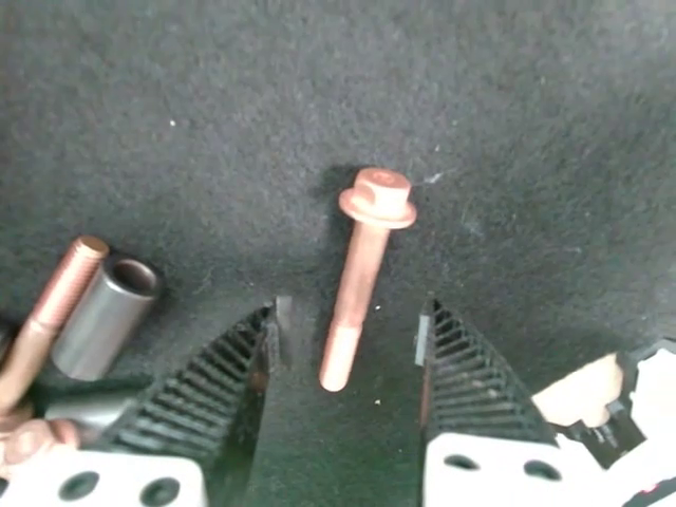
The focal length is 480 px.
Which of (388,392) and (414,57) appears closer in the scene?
(414,57)

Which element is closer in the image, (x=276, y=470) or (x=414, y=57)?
(x=414, y=57)

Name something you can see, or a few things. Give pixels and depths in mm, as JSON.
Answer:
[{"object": "copper-coloured flanged bolt", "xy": [364, 265], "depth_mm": 138}, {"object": "loose grey steel sleeve", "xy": [107, 318], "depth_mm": 137}]

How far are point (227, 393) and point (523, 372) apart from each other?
4.46 inches

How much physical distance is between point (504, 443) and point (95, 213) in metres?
0.123

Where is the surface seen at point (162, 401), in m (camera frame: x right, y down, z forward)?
(-0.033, 0.028, 0.089)

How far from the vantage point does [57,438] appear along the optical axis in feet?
0.460

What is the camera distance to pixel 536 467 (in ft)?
0.257

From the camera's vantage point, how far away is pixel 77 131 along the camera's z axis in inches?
5.15

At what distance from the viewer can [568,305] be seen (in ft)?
0.511

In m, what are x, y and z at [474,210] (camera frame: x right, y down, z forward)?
(0.041, -0.012, 0.142)

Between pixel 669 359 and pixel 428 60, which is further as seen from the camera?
pixel 669 359

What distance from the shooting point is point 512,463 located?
0.077 metres

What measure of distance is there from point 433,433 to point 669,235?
0.111 metres

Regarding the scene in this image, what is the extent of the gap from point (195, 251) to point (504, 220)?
3.70 inches

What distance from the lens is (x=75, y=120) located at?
130mm

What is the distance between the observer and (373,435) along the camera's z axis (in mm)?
177

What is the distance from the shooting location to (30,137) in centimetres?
13.1
